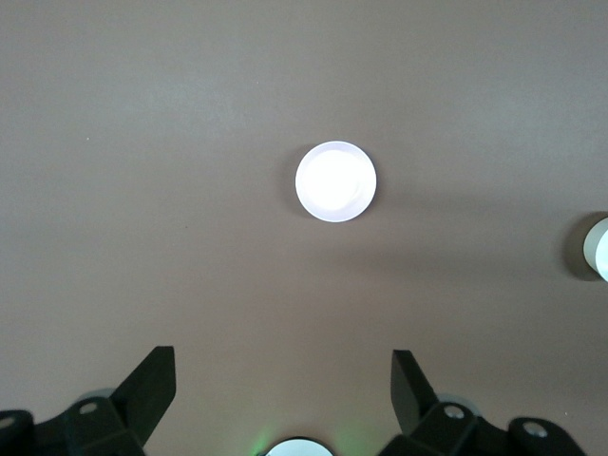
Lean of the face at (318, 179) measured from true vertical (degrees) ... 85 deg
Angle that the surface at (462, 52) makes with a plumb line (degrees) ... 90 deg
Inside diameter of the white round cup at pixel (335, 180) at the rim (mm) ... 113 mm
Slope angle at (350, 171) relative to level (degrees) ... 16 deg
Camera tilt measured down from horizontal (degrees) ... 78 deg
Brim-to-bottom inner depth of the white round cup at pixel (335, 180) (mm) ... 21 mm
